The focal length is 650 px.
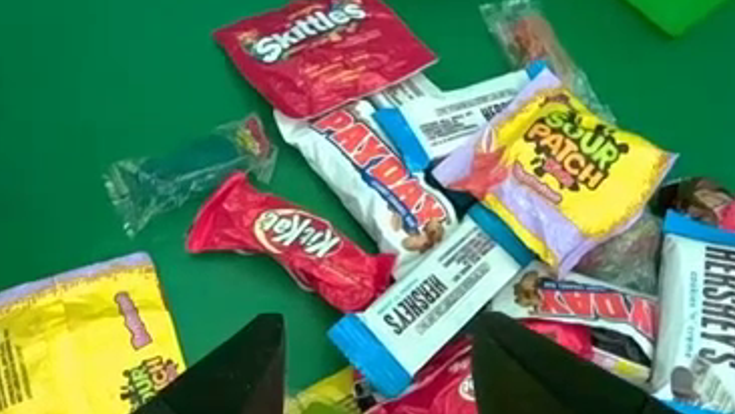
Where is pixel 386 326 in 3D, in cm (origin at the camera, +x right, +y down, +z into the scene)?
(0.6, 4.4, 23.9)

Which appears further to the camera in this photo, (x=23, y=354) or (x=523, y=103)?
(x=523, y=103)

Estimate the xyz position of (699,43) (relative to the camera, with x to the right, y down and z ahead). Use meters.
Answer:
(0.174, -0.086, 0.366)

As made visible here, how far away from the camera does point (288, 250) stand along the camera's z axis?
9.93 inches

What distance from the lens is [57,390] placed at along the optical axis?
221 mm

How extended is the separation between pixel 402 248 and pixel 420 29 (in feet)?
0.42

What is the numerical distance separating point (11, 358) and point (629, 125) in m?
0.29

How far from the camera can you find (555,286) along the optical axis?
0.872 feet

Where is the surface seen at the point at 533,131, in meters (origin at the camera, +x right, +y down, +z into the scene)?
(0.069, -0.032, 0.285)

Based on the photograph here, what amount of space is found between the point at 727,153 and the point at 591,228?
110mm

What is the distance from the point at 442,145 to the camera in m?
0.29

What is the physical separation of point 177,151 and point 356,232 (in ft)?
0.28

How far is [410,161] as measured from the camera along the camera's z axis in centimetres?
27.9

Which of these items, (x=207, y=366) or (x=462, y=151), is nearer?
(x=207, y=366)

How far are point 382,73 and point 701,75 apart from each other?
172 mm

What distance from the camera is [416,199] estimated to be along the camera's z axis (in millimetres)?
273

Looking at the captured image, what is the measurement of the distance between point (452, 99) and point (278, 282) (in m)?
0.11

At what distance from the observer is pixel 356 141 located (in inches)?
11.05

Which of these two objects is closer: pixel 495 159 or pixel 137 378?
pixel 137 378

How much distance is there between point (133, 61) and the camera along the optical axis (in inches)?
11.71

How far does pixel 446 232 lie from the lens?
273 mm

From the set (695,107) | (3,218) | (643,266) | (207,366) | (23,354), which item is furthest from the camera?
(695,107)

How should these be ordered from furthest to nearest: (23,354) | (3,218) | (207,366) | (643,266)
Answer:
(643,266)
(3,218)
(23,354)
(207,366)
